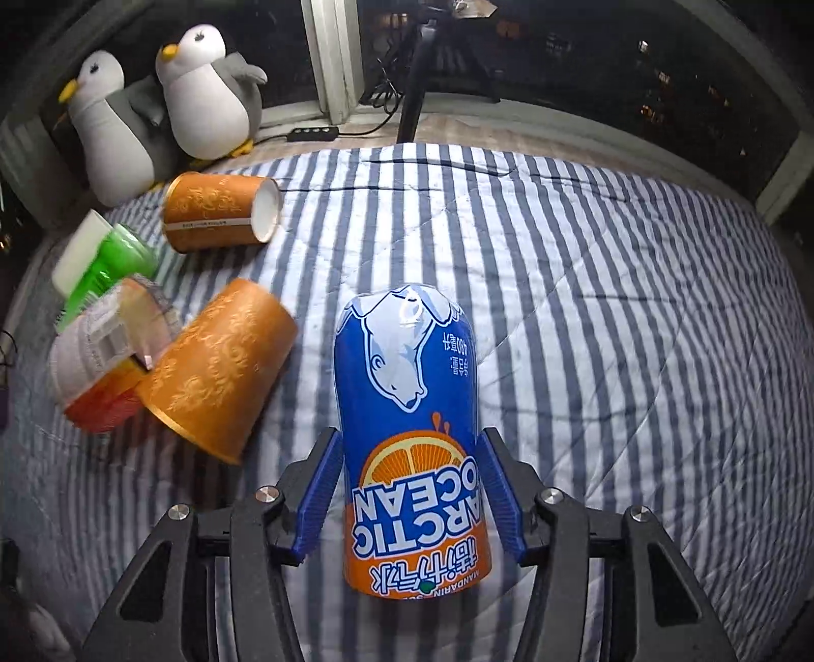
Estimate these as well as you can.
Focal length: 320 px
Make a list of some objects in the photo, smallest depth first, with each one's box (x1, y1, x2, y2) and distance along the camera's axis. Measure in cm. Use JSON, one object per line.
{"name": "orange paper cup", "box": [136, 279, 297, 464], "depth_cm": 12.5}
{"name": "orange paper cup", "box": [163, 173, 282, 253], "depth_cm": 18.0}
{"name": "black power strip", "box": [285, 126, 339, 143], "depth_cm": 30.6}

